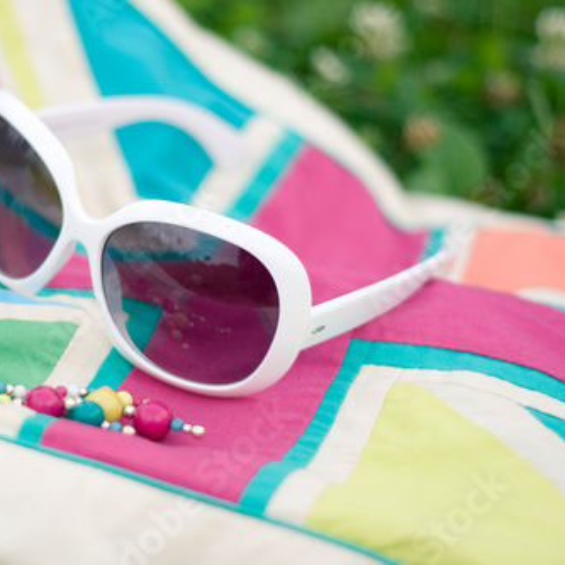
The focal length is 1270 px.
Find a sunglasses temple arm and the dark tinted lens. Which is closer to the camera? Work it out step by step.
Sunglasses temple arm: at (150, 112), depth ≈ 53.6 cm
Dark tinted lens: at (190, 301), depth ≈ 40.5 cm
Compare the depths: 40.5 < 53.6
Closer to the camera: dark tinted lens
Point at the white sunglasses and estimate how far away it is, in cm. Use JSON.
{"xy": [151, 250], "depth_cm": 40.1}
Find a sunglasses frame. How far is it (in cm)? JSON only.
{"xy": [219, 226], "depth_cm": 38.5}
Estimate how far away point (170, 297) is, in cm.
40.8
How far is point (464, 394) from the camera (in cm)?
39.1
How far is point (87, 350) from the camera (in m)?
0.42
